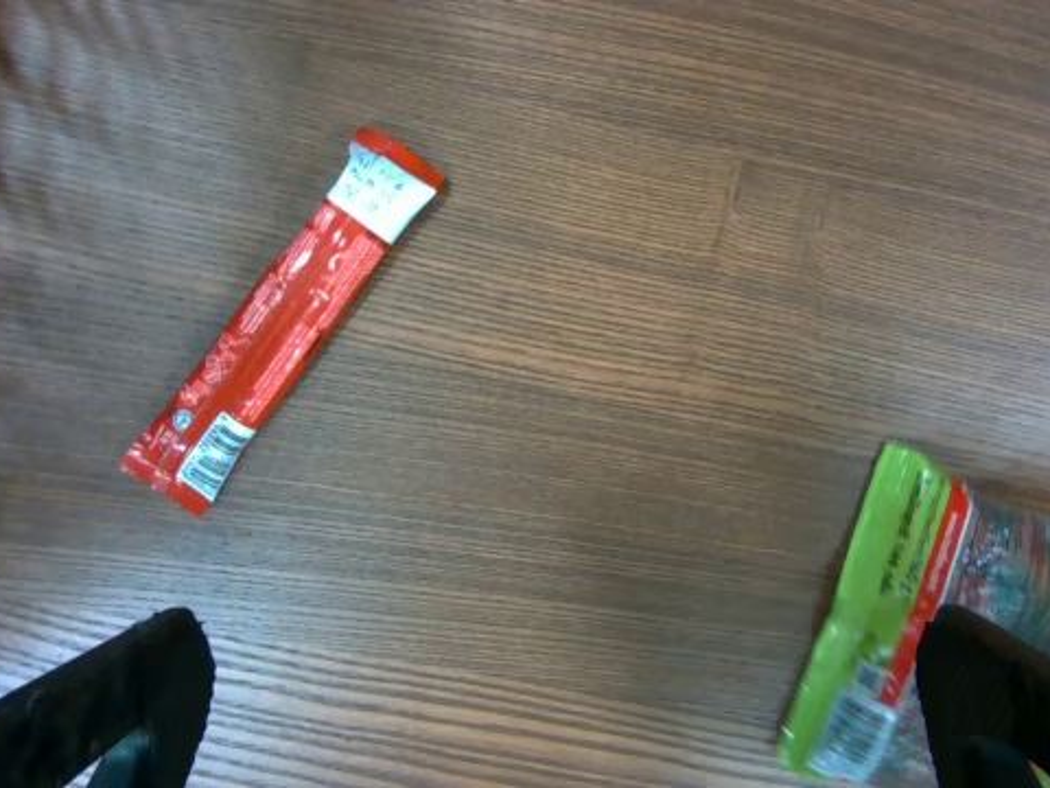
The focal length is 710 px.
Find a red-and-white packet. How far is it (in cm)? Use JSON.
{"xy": [184, 452], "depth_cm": 25.2}
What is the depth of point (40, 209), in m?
0.24
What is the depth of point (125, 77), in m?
0.24
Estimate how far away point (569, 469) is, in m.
0.28
